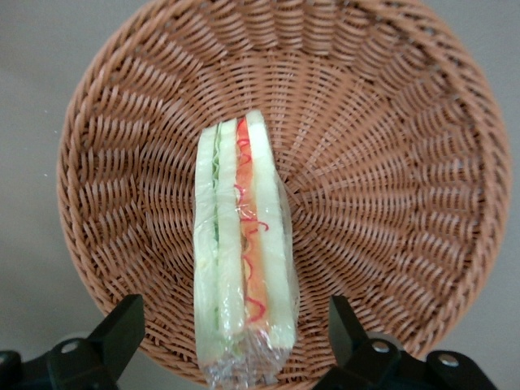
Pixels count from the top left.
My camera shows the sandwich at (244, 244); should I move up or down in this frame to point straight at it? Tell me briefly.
Up in the wrist-cam view.

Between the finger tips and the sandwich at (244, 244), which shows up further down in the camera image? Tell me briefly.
The finger tips are further down in the camera image.

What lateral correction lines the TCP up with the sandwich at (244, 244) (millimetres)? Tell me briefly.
Roughly 3 millimetres to the right for the sandwich at (244, 244).

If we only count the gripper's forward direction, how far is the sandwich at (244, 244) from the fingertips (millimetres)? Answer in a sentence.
I'd say 7 millimetres.

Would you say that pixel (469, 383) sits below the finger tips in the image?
Yes.

